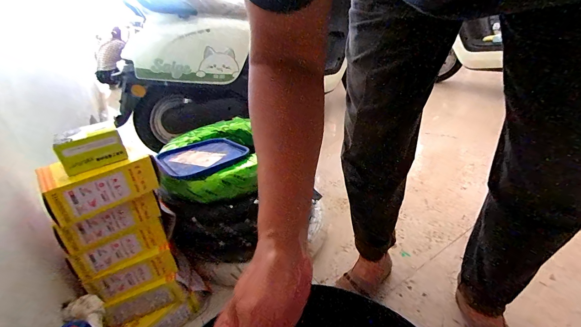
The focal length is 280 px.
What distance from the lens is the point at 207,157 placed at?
71.5 centimetres

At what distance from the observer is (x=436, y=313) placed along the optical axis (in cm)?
64.8

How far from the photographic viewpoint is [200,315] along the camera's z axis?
0.689m

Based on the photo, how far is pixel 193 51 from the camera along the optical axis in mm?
1220

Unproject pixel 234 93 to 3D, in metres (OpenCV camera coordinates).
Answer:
(-0.284, -0.350, 1.404)

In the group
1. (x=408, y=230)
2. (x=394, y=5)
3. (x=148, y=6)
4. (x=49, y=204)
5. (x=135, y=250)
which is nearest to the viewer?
(x=394, y=5)

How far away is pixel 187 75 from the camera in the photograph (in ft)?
4.063

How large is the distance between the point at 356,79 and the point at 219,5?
1.029m

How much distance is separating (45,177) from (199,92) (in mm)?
848

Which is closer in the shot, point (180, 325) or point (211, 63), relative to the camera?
point (180, 325)

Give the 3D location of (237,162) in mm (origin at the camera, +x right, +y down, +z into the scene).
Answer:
(-129, -3, 680)

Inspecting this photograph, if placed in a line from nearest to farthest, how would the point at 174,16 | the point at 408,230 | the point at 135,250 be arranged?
the point at 135,250 < the point at 408,230 < the point at 174,16

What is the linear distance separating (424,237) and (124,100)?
133.2cm

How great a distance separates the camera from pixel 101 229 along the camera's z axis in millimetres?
564

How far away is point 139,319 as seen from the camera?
0.648 m

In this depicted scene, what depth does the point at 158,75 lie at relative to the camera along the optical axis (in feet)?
3.922

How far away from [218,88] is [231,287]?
951mm

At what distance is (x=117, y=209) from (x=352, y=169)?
480 millimetres

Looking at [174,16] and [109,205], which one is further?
[174,16]

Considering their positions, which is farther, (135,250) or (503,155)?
(135,250)

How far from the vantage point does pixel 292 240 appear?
0.247 metres

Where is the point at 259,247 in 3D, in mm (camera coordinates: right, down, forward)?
(-27, 72, 240)

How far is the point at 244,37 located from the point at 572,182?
4.222ft
